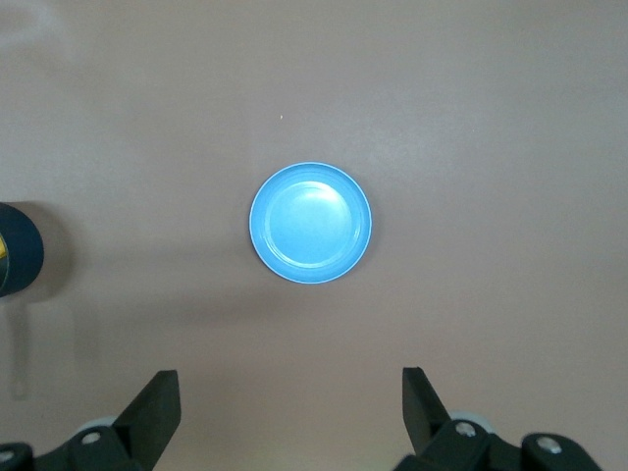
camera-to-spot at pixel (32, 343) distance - 662 mm.
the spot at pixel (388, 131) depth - 615 mm.
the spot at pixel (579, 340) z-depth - 654 mm.
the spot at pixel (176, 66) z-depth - 605 mm.
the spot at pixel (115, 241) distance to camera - 640 mm.
